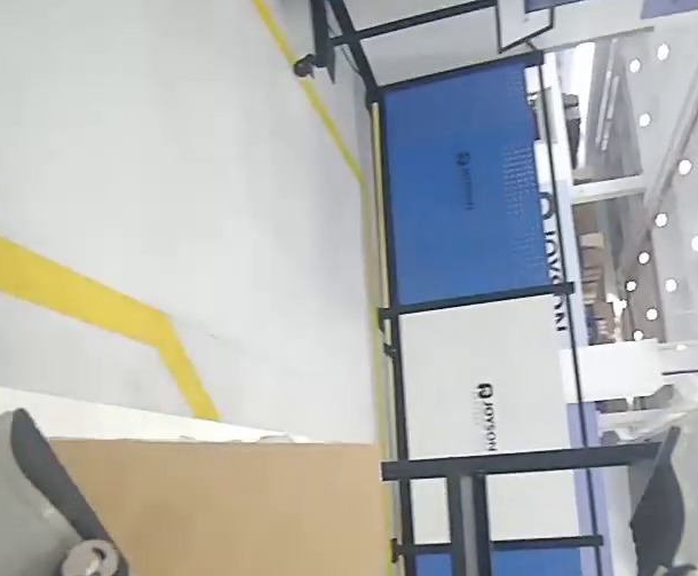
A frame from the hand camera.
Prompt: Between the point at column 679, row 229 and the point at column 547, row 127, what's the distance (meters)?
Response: 3.207 m

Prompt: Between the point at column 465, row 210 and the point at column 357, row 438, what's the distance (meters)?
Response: 1.539 m

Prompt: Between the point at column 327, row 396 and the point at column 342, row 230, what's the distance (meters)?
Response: 0.932 m

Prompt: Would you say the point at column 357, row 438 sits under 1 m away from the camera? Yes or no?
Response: no

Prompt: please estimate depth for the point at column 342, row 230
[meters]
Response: 2.944 m

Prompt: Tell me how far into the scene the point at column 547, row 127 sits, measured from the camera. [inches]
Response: 133.1 in

